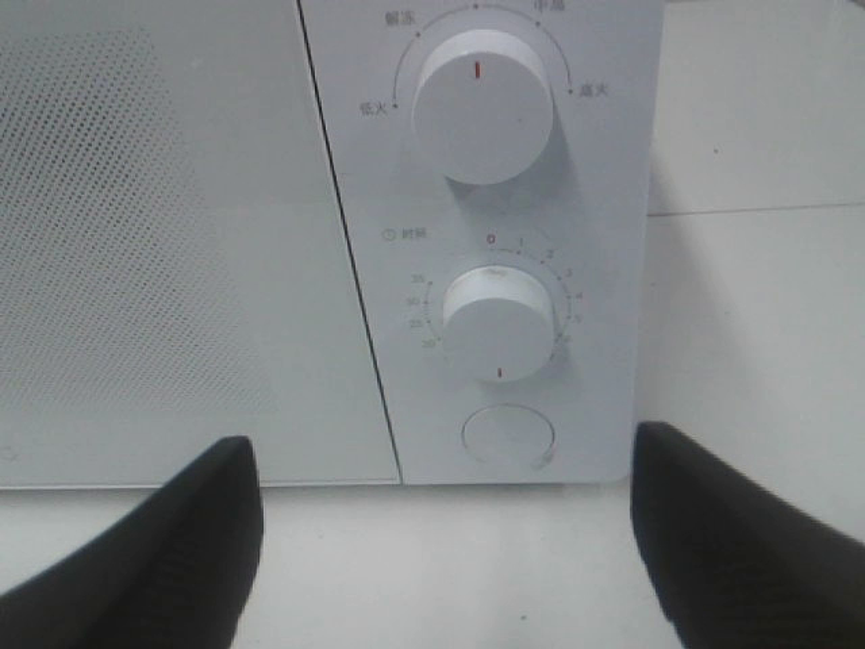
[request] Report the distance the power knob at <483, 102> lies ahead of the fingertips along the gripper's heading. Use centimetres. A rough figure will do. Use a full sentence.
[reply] To be level with the power knob at <483, 102>, the gripper must still advance 7 centimetres.
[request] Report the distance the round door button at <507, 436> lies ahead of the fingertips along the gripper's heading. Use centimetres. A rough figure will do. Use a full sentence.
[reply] To be level with the round door button at <507, 436>, the gripper must still advance 12 centimetres.
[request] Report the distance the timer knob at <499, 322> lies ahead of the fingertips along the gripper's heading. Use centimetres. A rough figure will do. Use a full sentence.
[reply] To be level with the timer knob at <499, 322>, the gripper must still advance 9 centimetres.
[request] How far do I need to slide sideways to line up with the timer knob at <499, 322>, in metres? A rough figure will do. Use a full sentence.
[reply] Lining my fingers up with the timer knob at <499, 322> takes a sideways move of 0.02 metres right.
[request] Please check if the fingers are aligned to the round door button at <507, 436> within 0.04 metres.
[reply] No
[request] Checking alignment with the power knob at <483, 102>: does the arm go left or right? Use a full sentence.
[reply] To reach the power knob at <483, 102>, the hand has to go right.
